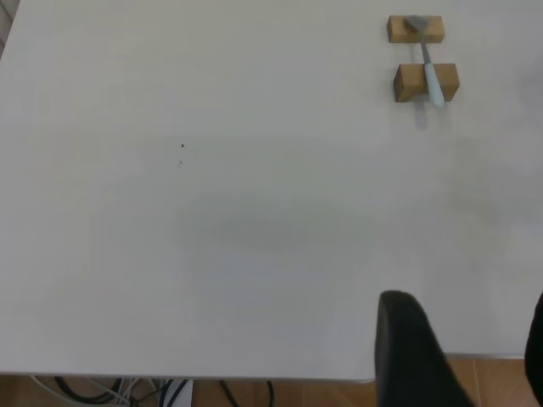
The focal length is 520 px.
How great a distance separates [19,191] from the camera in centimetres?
53.2

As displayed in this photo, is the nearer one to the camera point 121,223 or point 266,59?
point 121,223

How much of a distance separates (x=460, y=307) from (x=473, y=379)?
993 millimetres

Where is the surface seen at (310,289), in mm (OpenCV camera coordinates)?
(32, 75, 489)

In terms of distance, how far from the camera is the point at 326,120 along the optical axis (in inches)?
22.58

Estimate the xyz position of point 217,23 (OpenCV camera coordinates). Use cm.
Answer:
(-7.2, -22.7, 63.4)

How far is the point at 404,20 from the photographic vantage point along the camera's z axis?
0.616 meters

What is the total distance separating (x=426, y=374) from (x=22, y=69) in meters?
0.632

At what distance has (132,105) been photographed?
58.0 centimetres

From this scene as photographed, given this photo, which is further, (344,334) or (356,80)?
(356,80)

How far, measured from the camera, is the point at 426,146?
22.02 inches

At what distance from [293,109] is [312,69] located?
0.061 meters

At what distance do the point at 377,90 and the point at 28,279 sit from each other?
1.355 ft

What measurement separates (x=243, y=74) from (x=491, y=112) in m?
0.280

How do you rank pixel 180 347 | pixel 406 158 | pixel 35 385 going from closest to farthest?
pixel 180 347 → pixel 406 158 → pixel 35 385

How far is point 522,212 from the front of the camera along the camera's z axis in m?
0.526

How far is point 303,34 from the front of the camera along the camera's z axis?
24.70 inches

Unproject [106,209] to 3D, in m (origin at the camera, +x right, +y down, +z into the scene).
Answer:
(-0.171, 0.000, 0.523)

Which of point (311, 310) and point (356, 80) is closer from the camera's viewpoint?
point (311, 310)

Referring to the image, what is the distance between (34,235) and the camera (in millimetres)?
511

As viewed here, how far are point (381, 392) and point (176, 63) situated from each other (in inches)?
22.75

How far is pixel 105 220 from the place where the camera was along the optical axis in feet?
1.700

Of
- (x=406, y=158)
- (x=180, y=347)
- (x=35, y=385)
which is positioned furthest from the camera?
(x=35, y=385)
